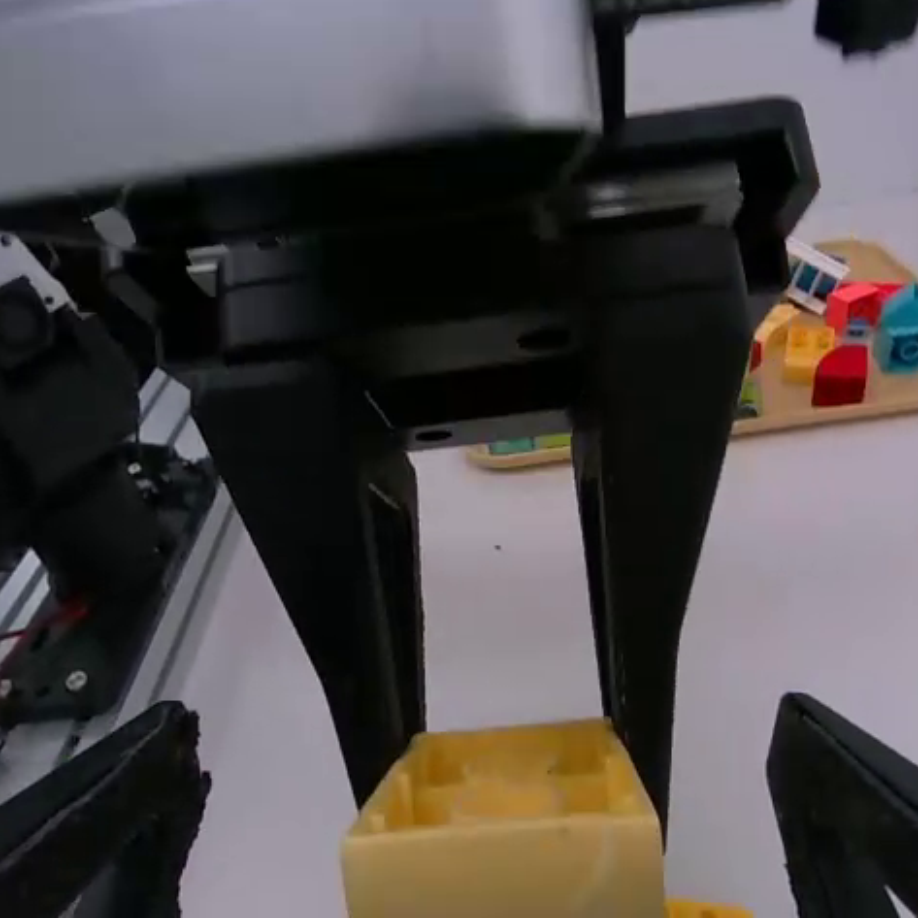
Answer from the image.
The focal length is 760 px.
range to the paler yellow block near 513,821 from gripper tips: 0.021 meters
